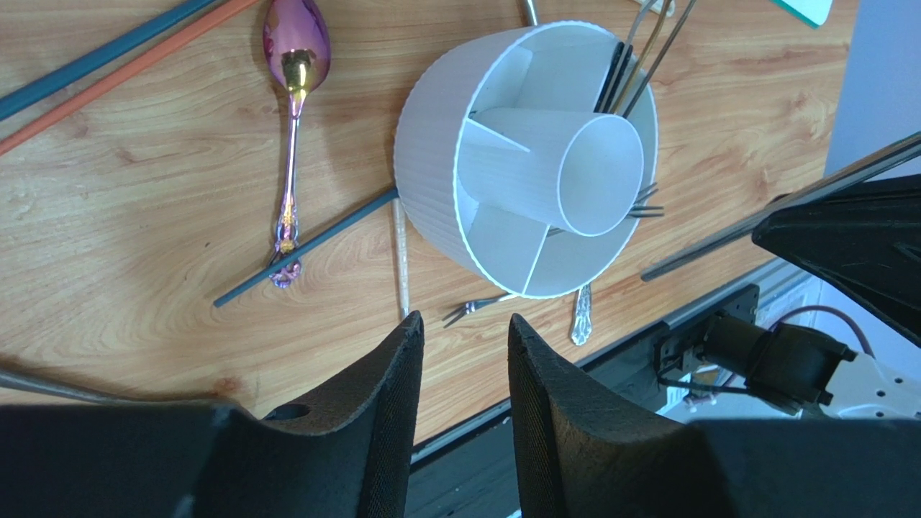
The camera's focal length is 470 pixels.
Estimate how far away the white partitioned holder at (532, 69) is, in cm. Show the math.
Actual span ≈ 16.6 cm
Edges: (398, 187), (657, 141)
Span in the image = √((657 − 398)² + (187 − 141)²) = 263 px
Distance from the camera = focal length × actual span ÷ span in the image = 470 × 16.6 ÷ 263 = 29.7 cm
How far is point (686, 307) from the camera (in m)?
0.55
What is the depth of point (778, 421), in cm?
3.3
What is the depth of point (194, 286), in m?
0.26
